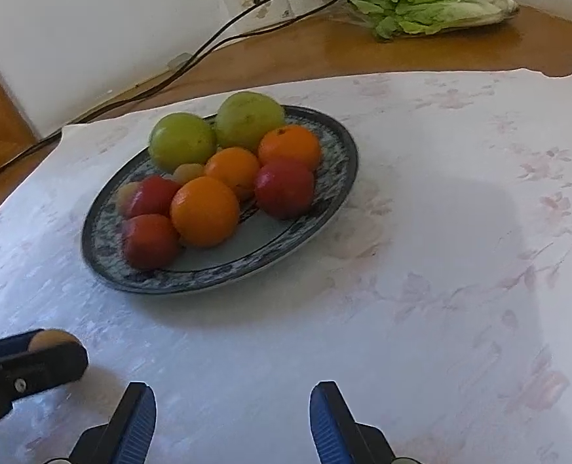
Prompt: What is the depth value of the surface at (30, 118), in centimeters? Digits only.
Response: 49

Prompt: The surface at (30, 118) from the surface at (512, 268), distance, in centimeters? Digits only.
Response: 60

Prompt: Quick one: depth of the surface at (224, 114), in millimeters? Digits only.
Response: 249

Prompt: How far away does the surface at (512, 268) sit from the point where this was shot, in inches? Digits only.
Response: 6

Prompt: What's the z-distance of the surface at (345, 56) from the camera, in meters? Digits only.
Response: 0.40

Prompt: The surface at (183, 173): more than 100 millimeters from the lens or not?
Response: yes

